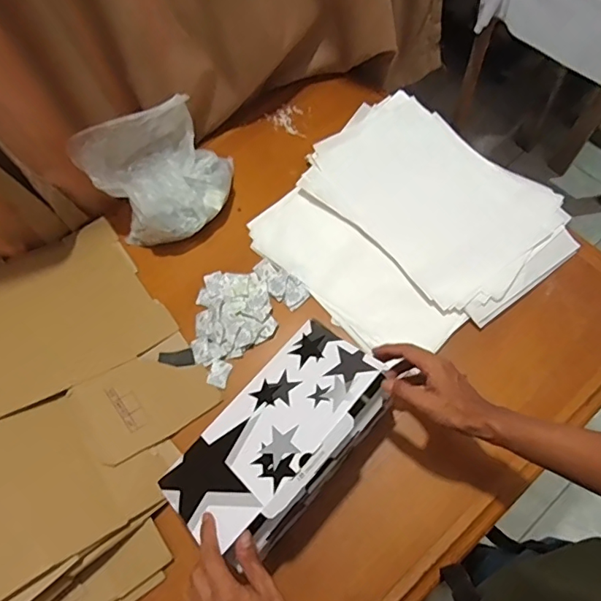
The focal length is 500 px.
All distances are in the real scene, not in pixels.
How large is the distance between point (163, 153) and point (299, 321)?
0.359 metres

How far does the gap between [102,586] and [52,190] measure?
1.840 feet

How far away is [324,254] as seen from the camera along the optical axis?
32.61 inches

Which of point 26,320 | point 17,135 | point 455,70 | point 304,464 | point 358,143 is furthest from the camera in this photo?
point 455,70

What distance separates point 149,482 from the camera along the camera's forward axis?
0.691m

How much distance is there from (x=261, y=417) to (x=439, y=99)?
4.975 feet

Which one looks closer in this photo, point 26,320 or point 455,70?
point 26,320

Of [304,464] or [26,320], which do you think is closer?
[304,464]

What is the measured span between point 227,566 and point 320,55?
854 mm

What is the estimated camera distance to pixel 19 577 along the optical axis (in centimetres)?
58.2

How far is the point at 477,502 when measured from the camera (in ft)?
2.163

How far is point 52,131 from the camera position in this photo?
776 mm

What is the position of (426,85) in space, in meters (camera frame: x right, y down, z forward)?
(0.443, -0.754, 1.779)

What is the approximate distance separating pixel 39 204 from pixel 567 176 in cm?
168.1

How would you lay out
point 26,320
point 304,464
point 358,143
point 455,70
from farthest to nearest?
point 455,70 → point 358,143 → point 26,320 → point 304,464

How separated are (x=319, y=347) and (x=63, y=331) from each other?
0.417 meters

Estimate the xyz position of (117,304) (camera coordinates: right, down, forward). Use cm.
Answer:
(-29.4, 0.6, 82.3)

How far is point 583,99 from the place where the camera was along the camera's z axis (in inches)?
60.10

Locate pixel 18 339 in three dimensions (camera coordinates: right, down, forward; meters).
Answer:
(-0.420, 0.060, 0.765)

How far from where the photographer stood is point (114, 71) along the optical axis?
730mm

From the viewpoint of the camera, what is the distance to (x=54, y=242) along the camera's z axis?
0.865 meters

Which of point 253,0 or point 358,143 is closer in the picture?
point 253,0

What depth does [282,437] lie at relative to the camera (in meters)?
0.577
